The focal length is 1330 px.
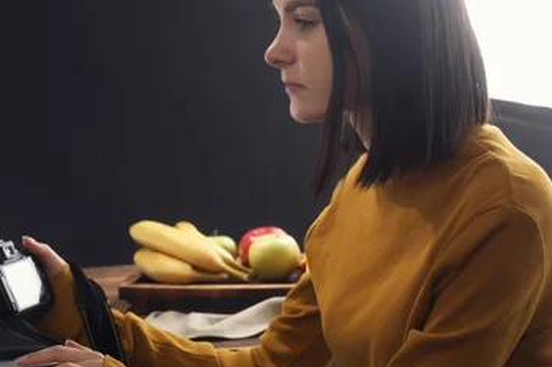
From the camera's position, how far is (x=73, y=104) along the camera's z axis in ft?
9.41

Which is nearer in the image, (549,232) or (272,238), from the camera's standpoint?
(549,232)

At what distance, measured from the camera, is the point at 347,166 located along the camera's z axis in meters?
1.64

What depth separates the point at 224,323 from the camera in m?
2.08

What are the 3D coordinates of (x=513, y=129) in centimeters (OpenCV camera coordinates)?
(56, -13, 312)

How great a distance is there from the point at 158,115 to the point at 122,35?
0.63 ft

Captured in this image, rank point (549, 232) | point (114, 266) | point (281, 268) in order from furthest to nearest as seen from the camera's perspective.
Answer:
point (114, 266) > point (281, 268) > point (549, 232)

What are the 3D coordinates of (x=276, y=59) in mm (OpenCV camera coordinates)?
(1, -134, 1433)

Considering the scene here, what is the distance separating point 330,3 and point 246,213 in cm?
161

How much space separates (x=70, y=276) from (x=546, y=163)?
1.78m

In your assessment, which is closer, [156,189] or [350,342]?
[350,342]

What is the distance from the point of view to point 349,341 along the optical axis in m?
1.48

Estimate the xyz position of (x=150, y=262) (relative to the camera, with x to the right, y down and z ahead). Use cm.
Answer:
(-22, 14, 235)

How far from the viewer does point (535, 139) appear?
3.13m

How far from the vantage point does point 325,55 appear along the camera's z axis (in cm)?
141

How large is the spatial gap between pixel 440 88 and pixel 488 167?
10cm

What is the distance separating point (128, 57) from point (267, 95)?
32cm

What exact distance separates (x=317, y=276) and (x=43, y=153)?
1.40m

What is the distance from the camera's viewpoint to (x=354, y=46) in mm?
1398

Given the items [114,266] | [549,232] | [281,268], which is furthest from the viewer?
[114,266]

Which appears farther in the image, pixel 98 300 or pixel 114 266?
pixel 114 266

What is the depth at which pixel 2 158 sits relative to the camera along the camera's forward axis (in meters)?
2.84

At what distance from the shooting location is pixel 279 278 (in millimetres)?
2296
